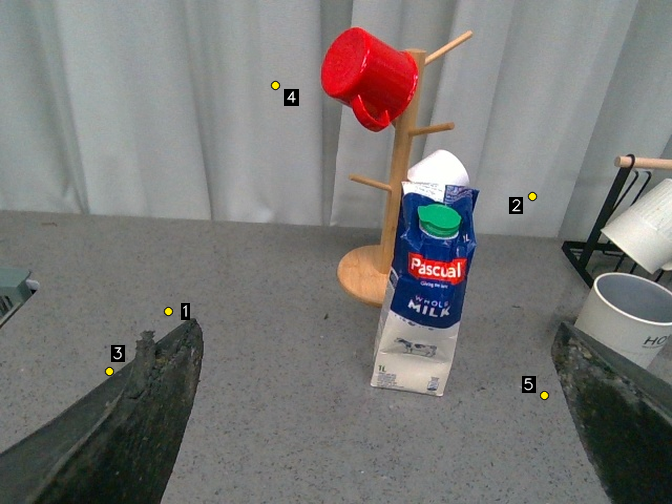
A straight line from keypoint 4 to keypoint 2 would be 44 cm long.
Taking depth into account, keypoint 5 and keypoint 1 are 43 cm apart.
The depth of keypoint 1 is 51 cm.
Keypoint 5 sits 43 cm from the camera.
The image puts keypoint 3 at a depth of 43 cm.
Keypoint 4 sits 58 cm from the camera.
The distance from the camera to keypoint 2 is 67 cm.
